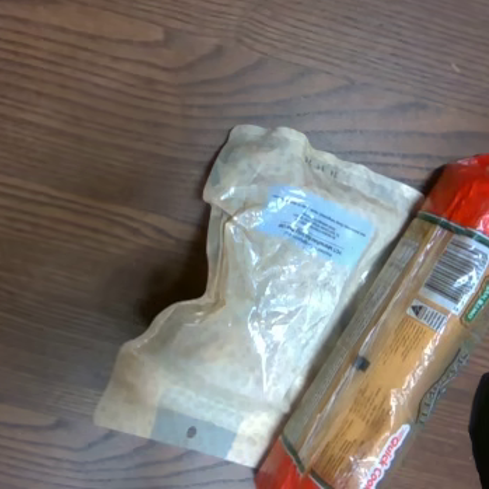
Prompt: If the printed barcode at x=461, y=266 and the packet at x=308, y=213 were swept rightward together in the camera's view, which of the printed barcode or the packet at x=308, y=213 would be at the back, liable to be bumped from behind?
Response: the packet

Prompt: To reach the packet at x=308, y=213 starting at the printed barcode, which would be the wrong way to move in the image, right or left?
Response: right

